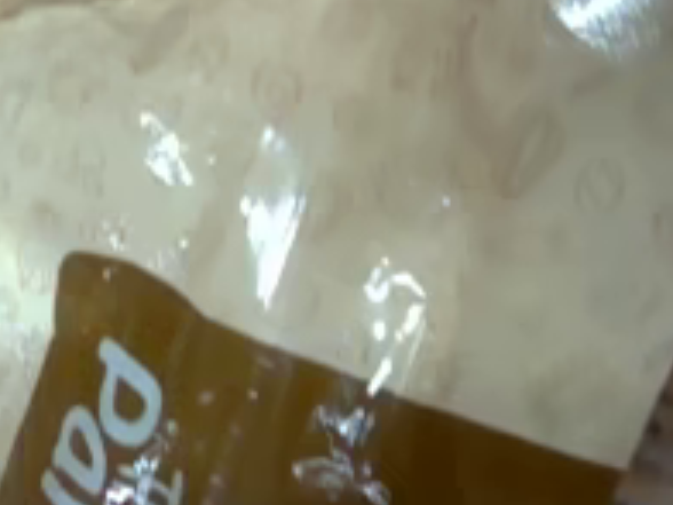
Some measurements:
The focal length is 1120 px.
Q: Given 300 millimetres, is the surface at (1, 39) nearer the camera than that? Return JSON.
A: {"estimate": true}
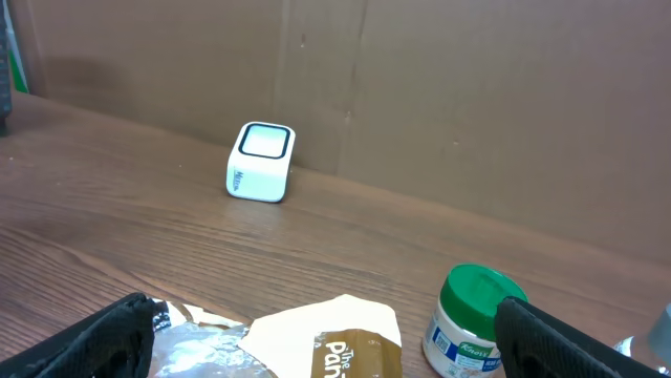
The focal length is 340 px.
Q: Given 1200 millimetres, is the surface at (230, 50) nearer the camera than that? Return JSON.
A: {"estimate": true}
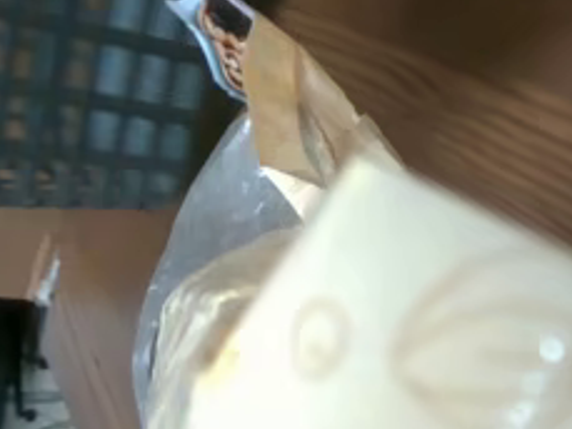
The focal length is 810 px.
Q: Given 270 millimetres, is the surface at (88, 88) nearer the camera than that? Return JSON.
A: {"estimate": false}
